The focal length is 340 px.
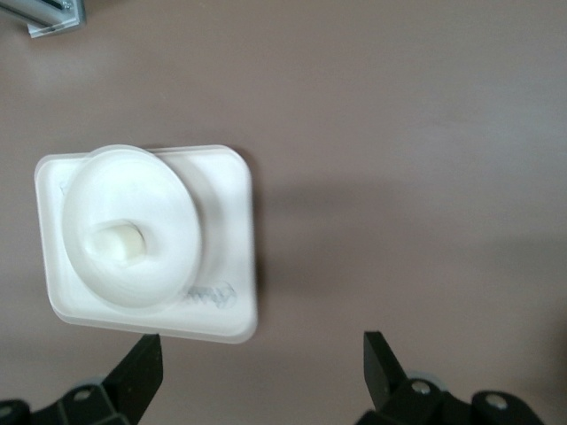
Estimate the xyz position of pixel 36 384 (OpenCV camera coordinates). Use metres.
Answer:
(-0.368, 0.253, 0.503)

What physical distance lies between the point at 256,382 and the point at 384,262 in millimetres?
209

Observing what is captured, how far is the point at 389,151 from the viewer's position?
0.330m

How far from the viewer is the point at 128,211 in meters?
0.413

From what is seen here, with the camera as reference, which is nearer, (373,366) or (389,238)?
(373,366)

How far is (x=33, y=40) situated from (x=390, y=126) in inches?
17.91

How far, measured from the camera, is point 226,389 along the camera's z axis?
415 millimetres

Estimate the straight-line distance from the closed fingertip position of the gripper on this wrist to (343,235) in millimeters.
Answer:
205

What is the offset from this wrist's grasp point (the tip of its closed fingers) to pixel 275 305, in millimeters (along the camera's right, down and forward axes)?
(-1, 42, 219)

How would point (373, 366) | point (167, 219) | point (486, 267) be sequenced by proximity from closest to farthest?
point (373, 366) → point (486, 267) → point (167, 219)

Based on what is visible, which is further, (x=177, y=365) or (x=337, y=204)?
(x=177, y=365)

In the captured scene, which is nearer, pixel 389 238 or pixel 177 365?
pixel 389 238

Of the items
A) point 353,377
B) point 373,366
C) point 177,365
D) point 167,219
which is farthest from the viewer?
point 177,365

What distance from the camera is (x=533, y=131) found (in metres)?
0.295

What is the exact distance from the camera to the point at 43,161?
0.445m

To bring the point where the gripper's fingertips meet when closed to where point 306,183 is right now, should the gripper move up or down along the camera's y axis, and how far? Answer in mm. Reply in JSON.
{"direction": "up", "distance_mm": 91}

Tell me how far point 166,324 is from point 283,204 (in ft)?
0.691

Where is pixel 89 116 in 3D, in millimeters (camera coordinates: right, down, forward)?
(-243, -121, 422)

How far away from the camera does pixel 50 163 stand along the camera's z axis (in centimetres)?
43.9

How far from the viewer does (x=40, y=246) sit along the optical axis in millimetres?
466

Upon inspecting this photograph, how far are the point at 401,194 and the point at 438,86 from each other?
104mm

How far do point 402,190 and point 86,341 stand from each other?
1.485 ft

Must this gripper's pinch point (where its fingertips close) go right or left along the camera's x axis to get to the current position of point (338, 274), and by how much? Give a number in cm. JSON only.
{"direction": "right", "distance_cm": 6.6}

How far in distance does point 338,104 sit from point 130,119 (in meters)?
0.248

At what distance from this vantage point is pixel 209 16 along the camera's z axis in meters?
0.365

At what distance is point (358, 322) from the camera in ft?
1.177

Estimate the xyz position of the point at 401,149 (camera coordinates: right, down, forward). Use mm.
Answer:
(111, -62, 327)
